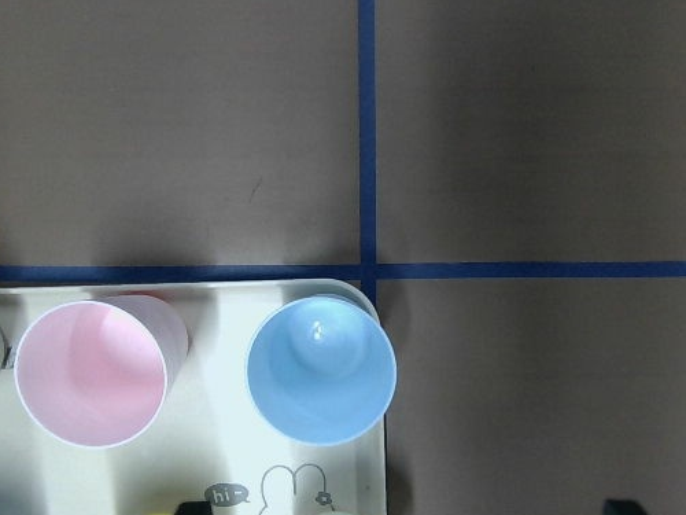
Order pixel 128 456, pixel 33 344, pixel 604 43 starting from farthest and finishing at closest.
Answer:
pixel 128 456, pixel 604 43, pixel 33 344

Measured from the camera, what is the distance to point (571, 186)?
1.288ft

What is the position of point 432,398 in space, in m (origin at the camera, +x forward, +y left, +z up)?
(0.407, -0.058, -0.092)

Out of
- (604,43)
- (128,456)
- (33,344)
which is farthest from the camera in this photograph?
(128,456)

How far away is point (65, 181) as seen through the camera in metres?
0.40

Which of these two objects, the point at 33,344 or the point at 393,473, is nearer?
the point at 33,344

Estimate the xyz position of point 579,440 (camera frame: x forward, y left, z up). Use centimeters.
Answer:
(40.7, -15.5, -11.9)

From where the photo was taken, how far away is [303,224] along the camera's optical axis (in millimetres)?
398

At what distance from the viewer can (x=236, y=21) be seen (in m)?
0.39

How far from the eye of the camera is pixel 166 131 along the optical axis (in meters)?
0.39

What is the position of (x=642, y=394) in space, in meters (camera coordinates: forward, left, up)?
(0.403, -0.194, -0.089)

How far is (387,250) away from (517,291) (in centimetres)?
8.7

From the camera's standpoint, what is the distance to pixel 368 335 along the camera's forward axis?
383 millimetres

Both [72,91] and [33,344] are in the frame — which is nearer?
[33,344]

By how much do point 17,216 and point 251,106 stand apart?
160 mm

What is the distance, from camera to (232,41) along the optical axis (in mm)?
389

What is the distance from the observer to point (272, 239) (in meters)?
0.40

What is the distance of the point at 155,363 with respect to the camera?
0.40 m

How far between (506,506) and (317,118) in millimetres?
279

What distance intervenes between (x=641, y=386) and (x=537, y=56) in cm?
21.9

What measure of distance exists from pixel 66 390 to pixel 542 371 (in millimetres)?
285

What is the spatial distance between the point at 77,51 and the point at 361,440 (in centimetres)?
29.6
